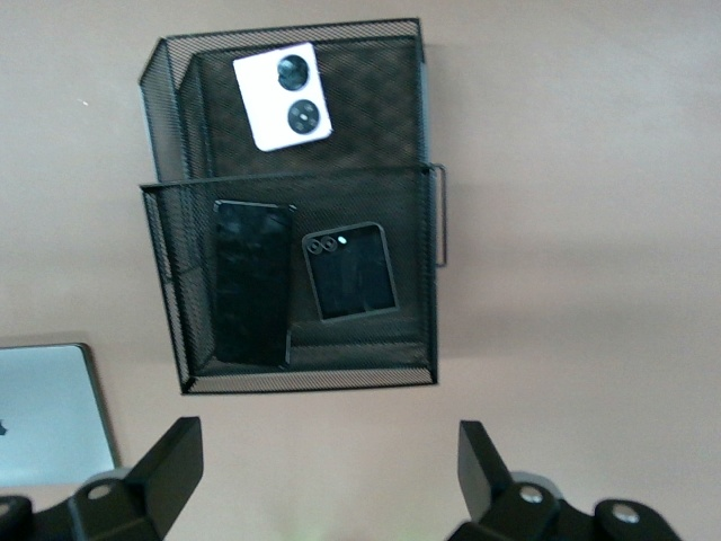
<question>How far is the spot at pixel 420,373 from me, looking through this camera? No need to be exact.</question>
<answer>about 42 cm</answer>
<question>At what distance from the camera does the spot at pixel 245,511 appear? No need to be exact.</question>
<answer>about 64 cm</answer>
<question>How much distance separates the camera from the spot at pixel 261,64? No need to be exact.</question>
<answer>about 40 cm</answer>
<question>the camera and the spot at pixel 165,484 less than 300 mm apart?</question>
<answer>yes</answer>
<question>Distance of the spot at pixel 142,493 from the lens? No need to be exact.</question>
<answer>about 11 cm</answer>
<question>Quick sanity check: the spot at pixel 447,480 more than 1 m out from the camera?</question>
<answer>no</answer>
